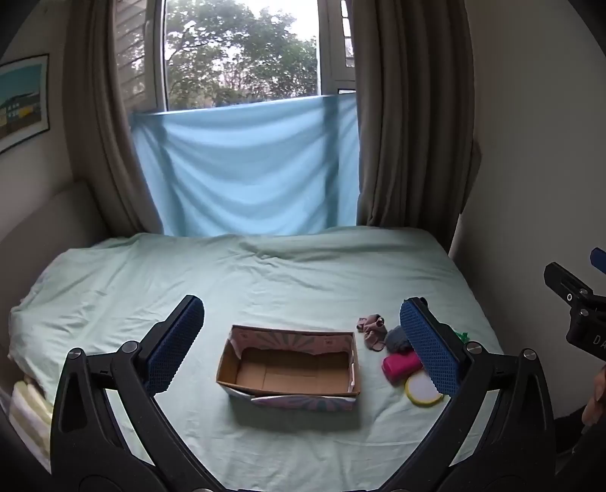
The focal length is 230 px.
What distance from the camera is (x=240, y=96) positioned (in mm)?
1020

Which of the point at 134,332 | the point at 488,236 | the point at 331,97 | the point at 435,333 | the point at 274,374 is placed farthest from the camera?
the point at 331,97

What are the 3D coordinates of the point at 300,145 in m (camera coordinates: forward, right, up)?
(1.073, -0.009, 0.432)

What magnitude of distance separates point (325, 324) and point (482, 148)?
37.66 inches

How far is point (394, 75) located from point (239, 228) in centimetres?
108.8

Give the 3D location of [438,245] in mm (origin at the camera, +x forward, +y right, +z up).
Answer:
(897, 588, -45)

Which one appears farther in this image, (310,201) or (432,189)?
(310,201)

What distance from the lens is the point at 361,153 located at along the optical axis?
36.15 inches

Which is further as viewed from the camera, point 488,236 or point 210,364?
point 488,236

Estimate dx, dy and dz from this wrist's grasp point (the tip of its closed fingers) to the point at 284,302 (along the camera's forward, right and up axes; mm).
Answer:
(605, -60, -183)

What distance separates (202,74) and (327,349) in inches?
53.84

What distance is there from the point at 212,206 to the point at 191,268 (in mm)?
443

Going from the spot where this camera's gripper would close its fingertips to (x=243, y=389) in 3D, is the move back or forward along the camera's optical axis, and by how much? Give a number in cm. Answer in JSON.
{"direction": "forward", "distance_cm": 27.8}

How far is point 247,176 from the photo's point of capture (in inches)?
45.02

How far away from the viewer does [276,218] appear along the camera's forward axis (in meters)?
1.258

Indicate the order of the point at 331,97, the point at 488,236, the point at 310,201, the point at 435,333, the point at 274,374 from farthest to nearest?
the point at 310,201 > the point at 331,97 > the point at 488,236 > the point at 274,374 > the point at 435,333

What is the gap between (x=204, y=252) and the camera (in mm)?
979

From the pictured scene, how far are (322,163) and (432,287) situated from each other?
76.0 cm

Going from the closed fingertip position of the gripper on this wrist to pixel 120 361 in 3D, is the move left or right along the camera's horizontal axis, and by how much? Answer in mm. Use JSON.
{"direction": "left", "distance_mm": 66}

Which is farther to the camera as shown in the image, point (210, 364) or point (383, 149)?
point (383, 149)

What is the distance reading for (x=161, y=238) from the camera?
1.070 metres

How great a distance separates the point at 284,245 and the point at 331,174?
1.493ft

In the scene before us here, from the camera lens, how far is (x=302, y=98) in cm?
96.8

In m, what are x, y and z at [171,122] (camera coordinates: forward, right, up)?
(0.993, -0.695, 0.602)

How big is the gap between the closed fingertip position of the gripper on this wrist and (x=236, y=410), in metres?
0.510

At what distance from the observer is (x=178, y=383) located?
470mm

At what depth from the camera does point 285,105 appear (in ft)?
3.210
